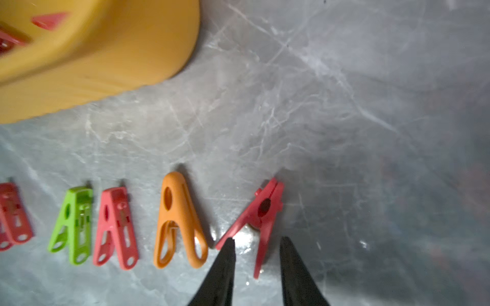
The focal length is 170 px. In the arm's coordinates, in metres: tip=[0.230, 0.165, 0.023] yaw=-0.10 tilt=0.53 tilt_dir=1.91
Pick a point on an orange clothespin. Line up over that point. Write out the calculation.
Orange clothespin: pixel (177, 212)
Going straight down, the gripper lands at: (256, 238)
Gap right in the image ~ -0.049 m
Gap up in the image ~ 0.013 m
Image right, in the arm's axes = (cos(yaw), sin(yaw)) = (cos(-0.10), sin(-0.10)) = (0.995, -0.100)
Image up, in the arm's axes = (-sin(yaw), cos(yaw)) = (0.100, 0.995)
Move = gap right * image right + gap up * image up = -0.049 * (0.995, -0.100) + 0.013 * (0.100, 0.995) = (-0.047, 0.018) m
Goal = tip + move = (0.230, 0.165) + (-0.047, 0.018) = (0.183, 0.183) m
Distance to move = sqrt((-0.047)**2 + 0.018**2) = 0.050 m
Lined up to begin with (within 0.02 m)? 0.050 >= 0.02, so no
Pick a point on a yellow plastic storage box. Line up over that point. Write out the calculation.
Yellow plastic storage box: pixel (118, 46)
Going straight down, the gripper lands at: (256, 238)
Gap right in the image ~ -0.050 m
Gap up in the image ~ 0.090 m
Image right, in the arm's axes = (cos(yaw), sin(yaw)) = (cos(-0.10), sin(-0.10)) = (0.995, -0.100)
Image up, in the arm's axes = (-sin(yaw), cos(yaw)) = (0.100, 0.995)
Move = gap right * image right + gap up * image up = -0.050 * (0.995, -0.100) + 0.090 * (0.100, 0.995) = (-0.041, 0.095) m
Goal = tip + move = (0.230, 0.165) + (-0.041, 0.095) = (0.189, 0.260) m
Distance to move = sqrt((-0.041)**2 + 0.095**2) = 0.103 m
Lined up to begin with (within 0.02 m)? 0.103 >= 0.02, so no
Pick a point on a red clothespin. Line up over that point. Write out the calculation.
Red clothespin: pixel (114, 215)
Going straight down, the gripper lands at: (256, 238)
Gap right in the image ~ -0.101 m
Gap up in the image ~ 0.006 m
Image right, in the arm's axes = (cos(yaw), sin(yaw)) = (cos(-0.10), sin(-0.10)) = (0.995, -0.100)
Image up, in the arm's axes = (-sin(yaw), cos(yaw)) = (0.100, 0.995)
Move = gap right * image right + gap up * image up = -0.101 * (0.995, -0.100) + 0.006 * (0.100, 0.995) = (-0.100, 0.016) m
Goal = tip + move = (0.230, 0.165) + (-0.100, 0.016) = (0.130, 0.181) m
Distance to move = sqrt((-0.100)**2 + 0.016**2) = 0.101 m
Lined up to begin with (within 0.02 m)? 0.101 >= 0.02, so no
